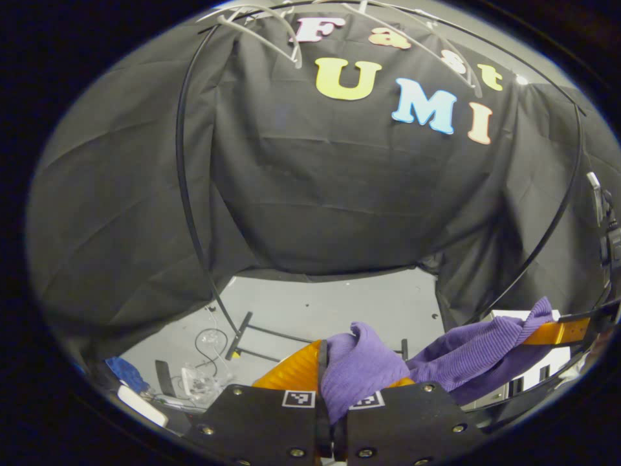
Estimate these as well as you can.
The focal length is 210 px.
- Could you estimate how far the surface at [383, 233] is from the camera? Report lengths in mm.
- 1170 millimeters
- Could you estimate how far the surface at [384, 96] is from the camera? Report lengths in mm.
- 766 millimeters
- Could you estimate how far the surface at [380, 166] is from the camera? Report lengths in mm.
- 944 millimeters
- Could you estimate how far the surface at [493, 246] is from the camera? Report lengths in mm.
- 926 millimeters
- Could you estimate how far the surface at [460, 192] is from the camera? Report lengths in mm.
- 973 millimeters
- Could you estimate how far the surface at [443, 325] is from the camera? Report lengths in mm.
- 927 millimeters
